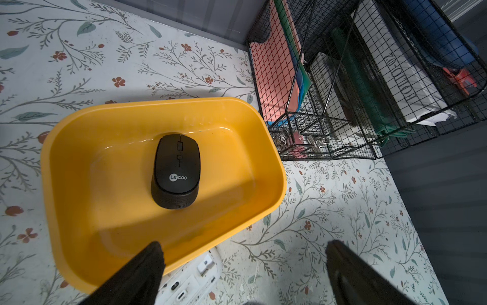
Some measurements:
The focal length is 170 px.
> the depth at the black mouse at pixel <175, 184>? (Unit: cm) Digits only.
20.6
> What is the lateral distance, with direction, from the gripper tips to the black mouse at pixel <175, 184>? (Unit: cm) Digits only. Positive means right.
-8.2
